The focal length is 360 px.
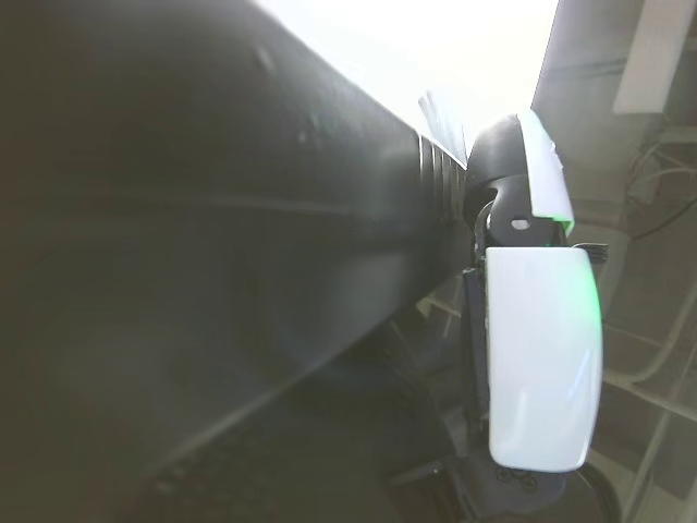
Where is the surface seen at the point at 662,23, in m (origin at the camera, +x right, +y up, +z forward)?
(1.352, 1.179, 1.540)

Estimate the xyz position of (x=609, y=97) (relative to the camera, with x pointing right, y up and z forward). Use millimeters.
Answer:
(1230, 937, 1740)

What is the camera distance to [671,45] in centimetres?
153.4

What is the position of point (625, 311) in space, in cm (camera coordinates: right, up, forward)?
(150.1, -13.2, 201.3)

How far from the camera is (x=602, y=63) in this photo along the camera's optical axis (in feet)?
5.662

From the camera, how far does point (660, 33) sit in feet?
5.085

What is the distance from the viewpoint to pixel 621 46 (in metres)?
1.670

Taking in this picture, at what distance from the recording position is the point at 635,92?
1643 millimetres

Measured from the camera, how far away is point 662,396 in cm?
199.6

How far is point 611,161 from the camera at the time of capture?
1.787 m

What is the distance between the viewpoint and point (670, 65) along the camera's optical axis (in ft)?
5.080

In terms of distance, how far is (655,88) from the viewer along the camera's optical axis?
1.598 m
